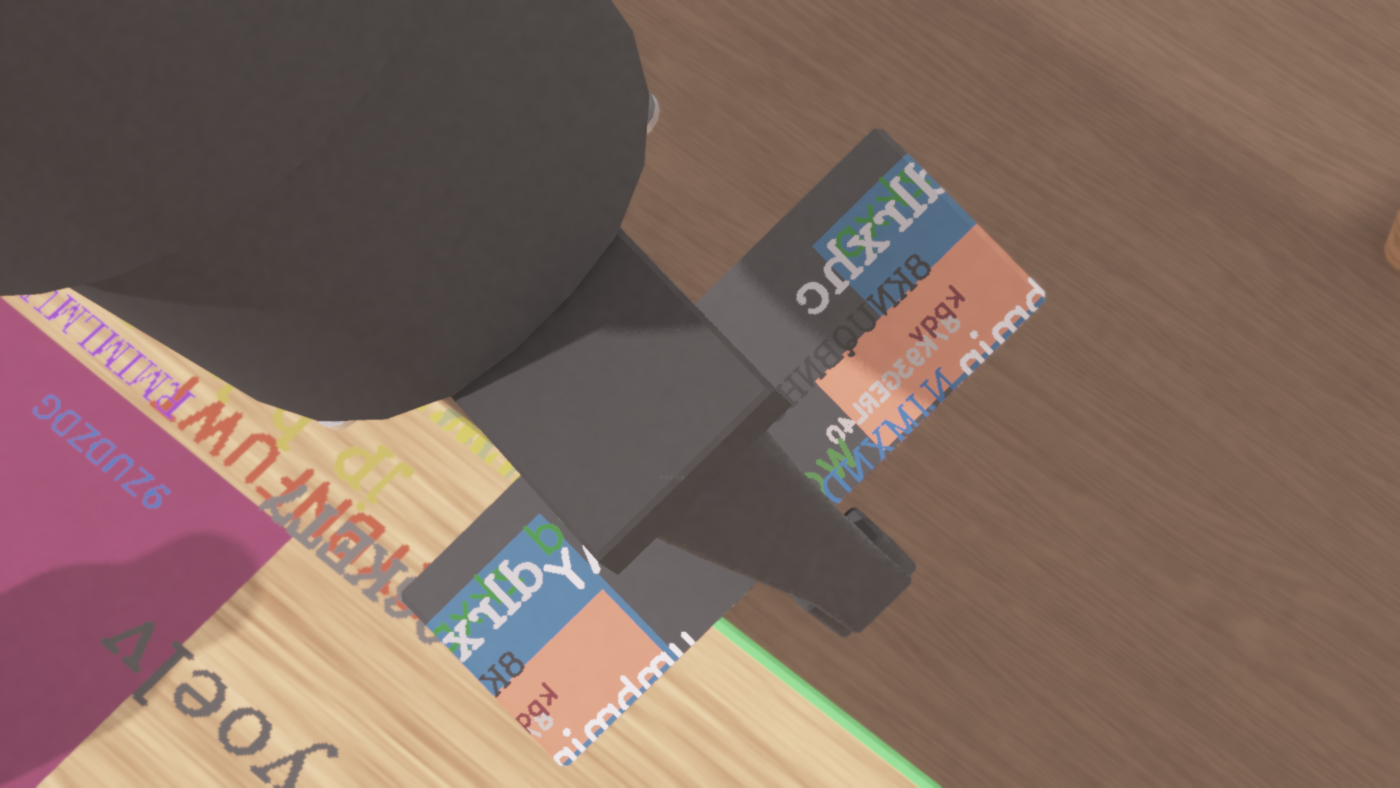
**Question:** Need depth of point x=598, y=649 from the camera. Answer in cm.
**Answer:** 33.6 cm

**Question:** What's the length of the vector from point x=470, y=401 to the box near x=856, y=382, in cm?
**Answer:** 8.6 cm

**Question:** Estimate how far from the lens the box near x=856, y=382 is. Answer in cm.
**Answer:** 33.5 cm

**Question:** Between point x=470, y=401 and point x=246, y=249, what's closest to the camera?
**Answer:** point x=246, y=249

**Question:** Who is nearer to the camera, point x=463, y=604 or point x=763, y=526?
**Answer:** point x=763, y=526

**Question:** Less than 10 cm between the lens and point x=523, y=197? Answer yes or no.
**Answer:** no

